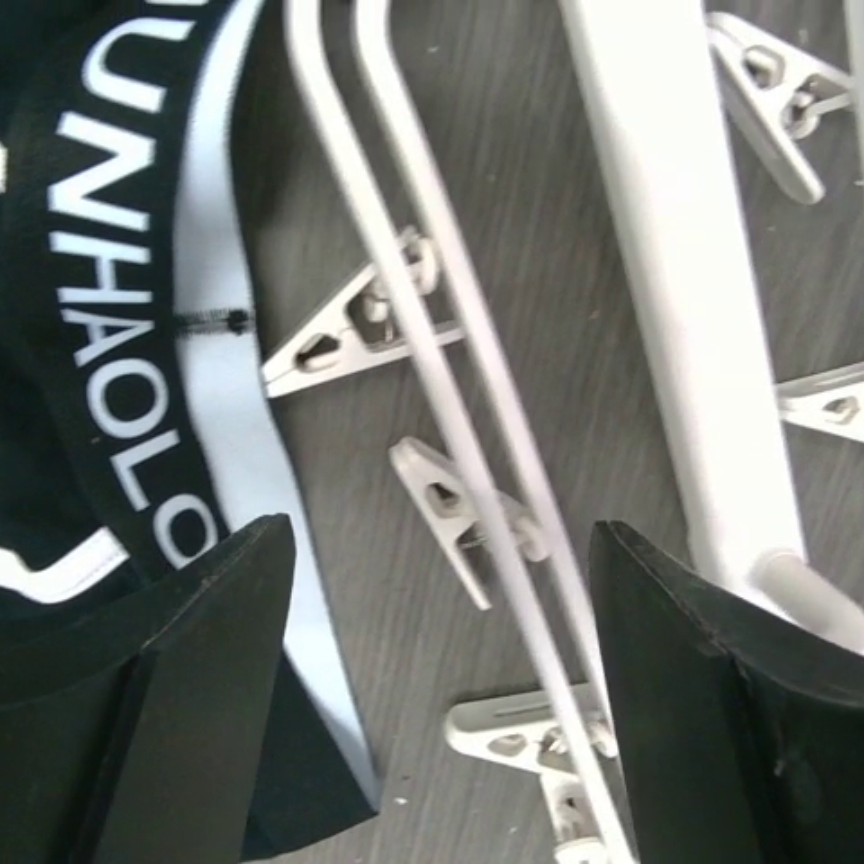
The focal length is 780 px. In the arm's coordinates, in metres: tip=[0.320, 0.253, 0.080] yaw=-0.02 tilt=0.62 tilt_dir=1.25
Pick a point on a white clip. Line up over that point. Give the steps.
White clip: pixel (425, 472)
Going straight down, the gripper lands at: (392, 448)
Offset right in the picture ≈ 0.008 m
Offset up in the picture ≈ -0.006 m
Picture right, in the arm's axes = (cos(yaw), sin(yaw)) = (cos(-0.02), sin(-0.02)) = (1.000, -0.020)
Picture up, in the arm's axes = (-sin(yaw), cos(yaw)) = (0.020, 1.000)
Move = offset right * picture right + offset up * picture up = 0.008 * (1.000, -0.020) + (-0.006) * (0.020, 1.000) = (0.008, -0.006) m
New position = tip + move = (0.320, 0.253) + (0.008, -0.006) = (0.328, 0.247) m
Length of the move = sqrt(0.008^2 + (-0.006)^2) = 0.010 m
Lined up already (within 0.02 m)? 0.010 < 0.02, so yes
